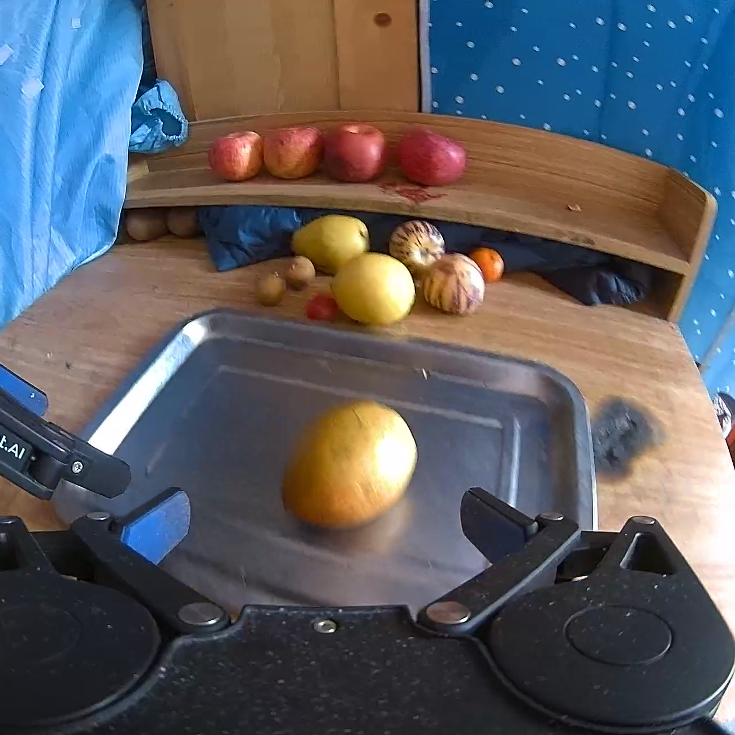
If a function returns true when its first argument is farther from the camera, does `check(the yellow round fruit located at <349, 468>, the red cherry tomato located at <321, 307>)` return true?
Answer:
no
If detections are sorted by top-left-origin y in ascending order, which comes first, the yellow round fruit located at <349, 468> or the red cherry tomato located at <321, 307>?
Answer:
the red cherry tomato
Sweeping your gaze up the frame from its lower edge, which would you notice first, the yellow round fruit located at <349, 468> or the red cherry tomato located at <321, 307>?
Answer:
the yellow round fruit
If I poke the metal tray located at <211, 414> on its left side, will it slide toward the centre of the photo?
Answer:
yes
